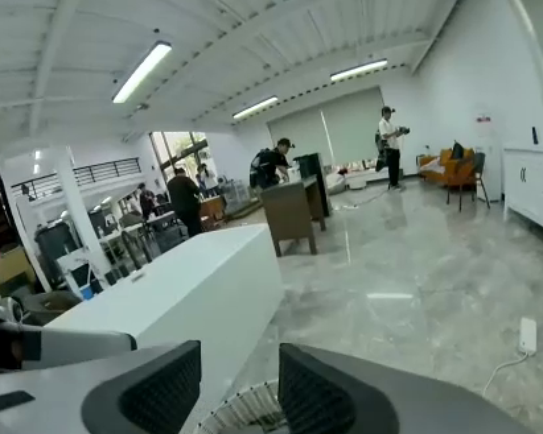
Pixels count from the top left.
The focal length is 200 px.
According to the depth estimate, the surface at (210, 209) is 4.75 m from the camera.
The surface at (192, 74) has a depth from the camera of 2.59 m.
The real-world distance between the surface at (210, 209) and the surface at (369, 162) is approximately 4.37 m.
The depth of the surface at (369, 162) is 5.32 m.
